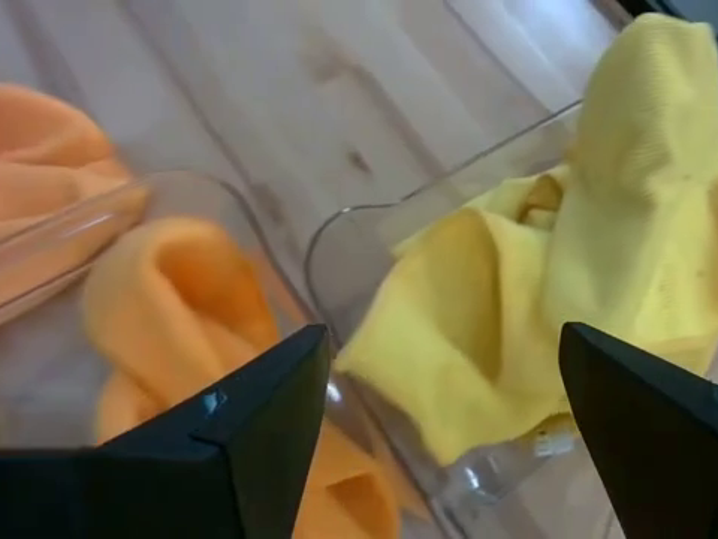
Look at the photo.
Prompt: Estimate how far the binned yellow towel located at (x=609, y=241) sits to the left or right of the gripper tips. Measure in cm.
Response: right 7.4 cm

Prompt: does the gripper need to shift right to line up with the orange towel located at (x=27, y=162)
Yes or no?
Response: no

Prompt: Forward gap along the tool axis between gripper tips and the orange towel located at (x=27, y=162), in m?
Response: approx. 0.188 m

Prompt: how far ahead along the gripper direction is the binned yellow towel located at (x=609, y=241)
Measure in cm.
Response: approx. 10.4 cm

